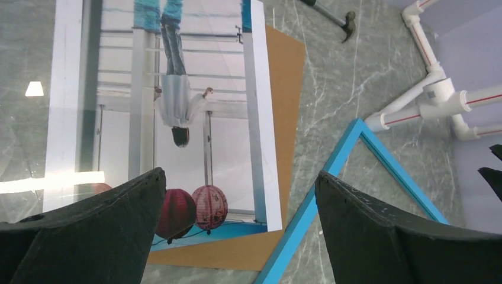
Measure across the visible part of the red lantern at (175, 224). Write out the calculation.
Real span ≈ 6.6 cm
Edge pixels: (171, 243), (184, 190)
Span in pixels = √((184 − 171)² + (243 − 190)²) = 55 px
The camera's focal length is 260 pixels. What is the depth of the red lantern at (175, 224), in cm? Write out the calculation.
Distance = focal length × real span ÷ span in pixels = 260 × 6.6 ÷ 55 = 31.2 cm
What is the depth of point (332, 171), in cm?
45.0
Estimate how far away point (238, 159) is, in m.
0.38
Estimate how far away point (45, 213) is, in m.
0.08
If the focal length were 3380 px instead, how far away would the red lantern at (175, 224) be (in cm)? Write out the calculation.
Distance = focal length × real span ÷ span in pixels = 3380 × 6.6 ÷ 55 = 405.6 cm
